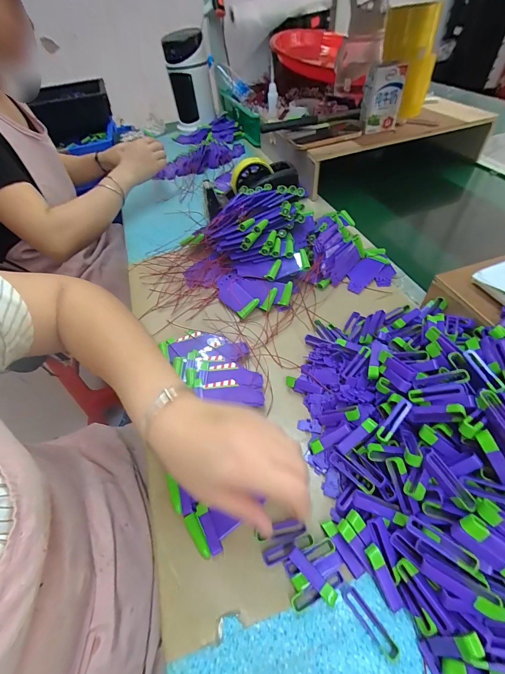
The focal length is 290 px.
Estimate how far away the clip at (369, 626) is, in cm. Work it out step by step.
Opposite edges: (342, 584), (396, 657)
Actual size ≈ 7.1 cm
Apparent size = √((396 − 342)² + (657 − 584)²) = 91 px
Distance from the camera = focal length × actual size ÷ apparent size = 290 × 7.1 ÷ 91 = 22.6 cm
